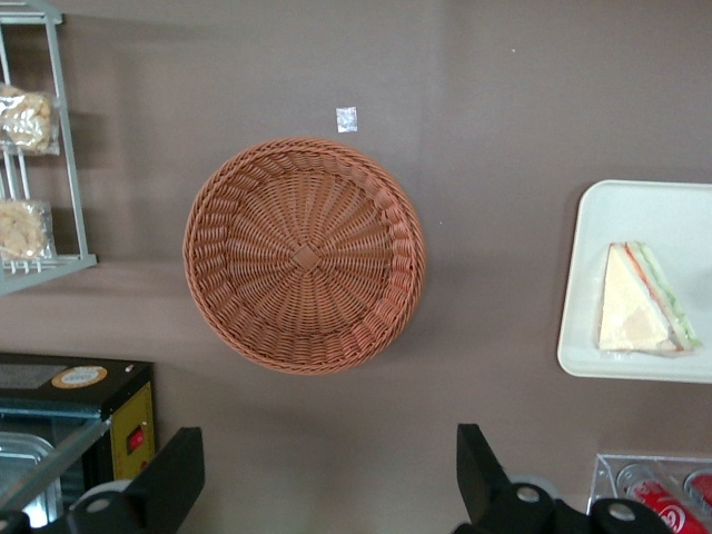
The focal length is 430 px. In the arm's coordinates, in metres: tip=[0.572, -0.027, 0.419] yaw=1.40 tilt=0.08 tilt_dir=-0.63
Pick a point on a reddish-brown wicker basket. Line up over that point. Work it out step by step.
Reddish-brown wicker basket: at (303, 254)
Going straight down, the gripper lands at: (358, 241)
Gap right in the image ~ -0.072 m
Gap up in the image ~ -0.018 m
Image right, in the arm's axes = (cos(yaw), sin(yaw)) = (cos(1.40), sin(1.40)) = (0.170, 0.985)
Image up, in the arm's axes = (-sin(yaw), cos(yaw)) = (-0.985, 0.170)
Move = gap right * image right + gap up * image up = -0.072 * (0.170, 0.985) + (-0.018) * (-0.985, 0.170) = (0.005, -0.074) m
New position = tip + move = (0.572, -0.027) + (0.005, -0.074) = (0.577, -0.101) m
Length of the move = sqrt(0.005**2 + (-0.074)**2) = 0.074 m
Lined up already (within 0.02 m)? 0.074 >= 0.02, so no
